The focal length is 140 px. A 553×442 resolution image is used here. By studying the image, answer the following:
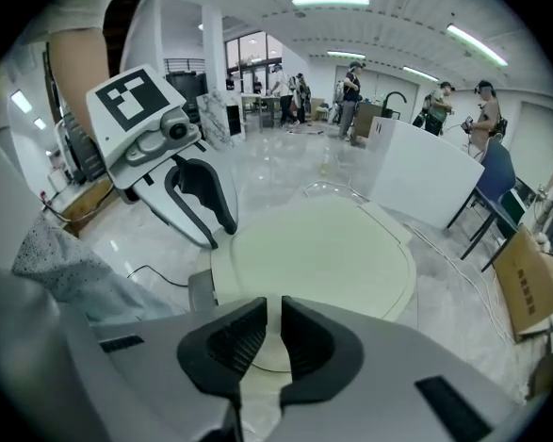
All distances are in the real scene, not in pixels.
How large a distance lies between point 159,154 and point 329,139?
299.1 centimetres

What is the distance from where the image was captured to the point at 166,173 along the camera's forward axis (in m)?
0.117

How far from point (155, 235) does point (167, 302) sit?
0.483 metres

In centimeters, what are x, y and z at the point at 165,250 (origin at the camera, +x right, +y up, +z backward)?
(-61.4, -15.7, -65.9)

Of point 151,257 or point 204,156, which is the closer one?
point 204,156

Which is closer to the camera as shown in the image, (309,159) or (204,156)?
(204,156)

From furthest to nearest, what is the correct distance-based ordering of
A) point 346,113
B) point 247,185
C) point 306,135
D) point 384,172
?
point 306,135, point 346,113, point 247,185, point 384,172

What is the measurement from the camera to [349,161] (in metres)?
1.605

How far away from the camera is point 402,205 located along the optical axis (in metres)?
0.849

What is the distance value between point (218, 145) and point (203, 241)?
2307 mm

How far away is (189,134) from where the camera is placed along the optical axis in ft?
0.427

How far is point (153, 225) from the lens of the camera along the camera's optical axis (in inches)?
31.37

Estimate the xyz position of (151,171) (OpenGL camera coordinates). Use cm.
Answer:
(-12.1, 4.9, -10.8)

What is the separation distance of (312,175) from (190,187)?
1.238 m

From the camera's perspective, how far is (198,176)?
16.1 centimetres

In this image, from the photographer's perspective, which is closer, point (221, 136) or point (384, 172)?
point (384, 172)

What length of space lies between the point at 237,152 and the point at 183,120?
6.627 ft

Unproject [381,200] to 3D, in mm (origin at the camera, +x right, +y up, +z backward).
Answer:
(768, 158, -916)

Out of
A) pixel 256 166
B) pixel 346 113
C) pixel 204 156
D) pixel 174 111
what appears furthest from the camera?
pixel 346 113

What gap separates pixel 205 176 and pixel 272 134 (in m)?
3.139

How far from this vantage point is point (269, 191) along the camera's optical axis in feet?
3.581

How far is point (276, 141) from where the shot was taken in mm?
2243

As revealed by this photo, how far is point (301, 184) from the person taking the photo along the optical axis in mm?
1151
